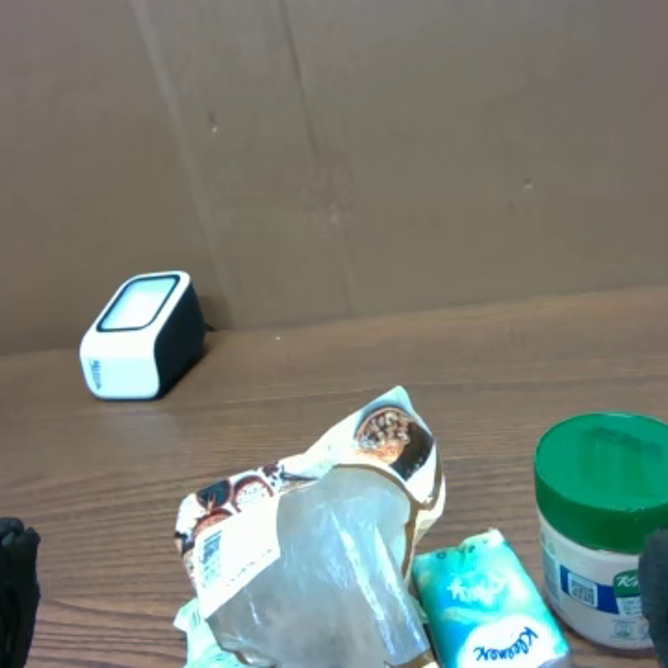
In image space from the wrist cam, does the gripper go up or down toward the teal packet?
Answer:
Down
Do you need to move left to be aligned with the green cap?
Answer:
No
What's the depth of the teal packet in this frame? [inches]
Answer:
10.1 inches
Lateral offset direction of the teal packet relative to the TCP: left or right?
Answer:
Right
